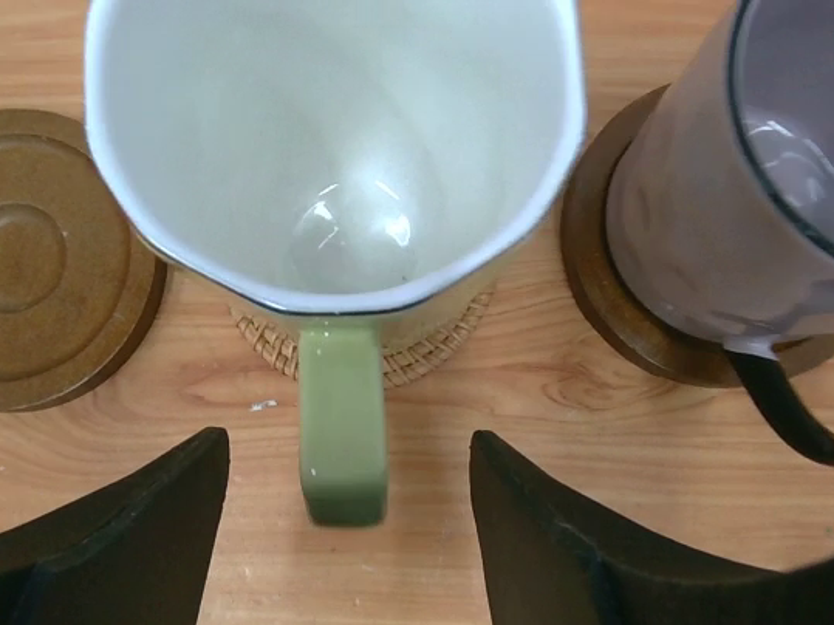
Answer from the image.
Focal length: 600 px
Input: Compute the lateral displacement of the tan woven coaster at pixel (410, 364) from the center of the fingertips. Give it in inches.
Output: Estimate: 0.8 inches to the right.
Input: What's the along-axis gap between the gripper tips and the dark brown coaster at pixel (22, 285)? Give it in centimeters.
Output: It's 7.9 centimeters.
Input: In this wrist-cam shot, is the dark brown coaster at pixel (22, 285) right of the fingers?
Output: No
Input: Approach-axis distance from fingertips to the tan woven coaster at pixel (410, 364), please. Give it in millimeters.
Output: 53 millimeters forward.
